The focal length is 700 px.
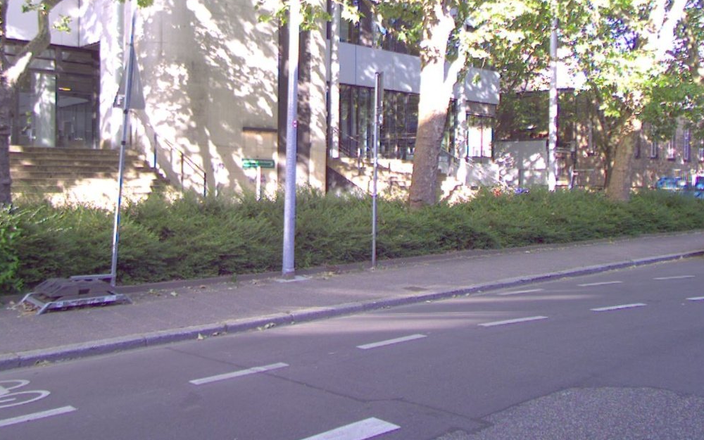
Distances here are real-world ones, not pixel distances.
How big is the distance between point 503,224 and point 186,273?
27.3ft

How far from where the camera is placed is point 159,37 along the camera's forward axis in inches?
722

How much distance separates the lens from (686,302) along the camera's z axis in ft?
31.8

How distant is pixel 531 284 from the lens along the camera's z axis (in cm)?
1142

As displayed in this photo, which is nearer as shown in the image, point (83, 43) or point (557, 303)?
point (557, 303)

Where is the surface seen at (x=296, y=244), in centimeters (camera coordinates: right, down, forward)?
(-94, 39, 1148)

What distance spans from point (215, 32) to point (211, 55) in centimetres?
69

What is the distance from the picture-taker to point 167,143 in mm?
18532

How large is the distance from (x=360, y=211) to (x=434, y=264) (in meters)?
1.78

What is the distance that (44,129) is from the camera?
2138cm

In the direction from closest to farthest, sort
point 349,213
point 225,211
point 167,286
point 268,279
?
1. point 167,286
2. point 268,279
3. point 225,211
4. point 349,213

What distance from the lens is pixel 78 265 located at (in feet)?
27.5

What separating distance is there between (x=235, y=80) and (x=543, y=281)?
11.2m

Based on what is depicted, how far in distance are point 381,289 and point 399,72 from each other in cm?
2353

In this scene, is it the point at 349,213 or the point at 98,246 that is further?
the point at 349,213

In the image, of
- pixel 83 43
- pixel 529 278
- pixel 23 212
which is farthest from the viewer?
pixel 83 43

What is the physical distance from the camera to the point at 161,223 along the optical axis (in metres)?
10.2

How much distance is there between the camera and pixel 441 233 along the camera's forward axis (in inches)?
535

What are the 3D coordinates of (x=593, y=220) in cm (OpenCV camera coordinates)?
(597, -1, 1830)

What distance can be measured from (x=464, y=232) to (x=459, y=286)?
3768 millimetres

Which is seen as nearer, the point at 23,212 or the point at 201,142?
the point at 23,212

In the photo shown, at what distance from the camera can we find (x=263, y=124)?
67.1ft

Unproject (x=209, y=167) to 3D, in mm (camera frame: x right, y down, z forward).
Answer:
(-3983, -1412, 19159)
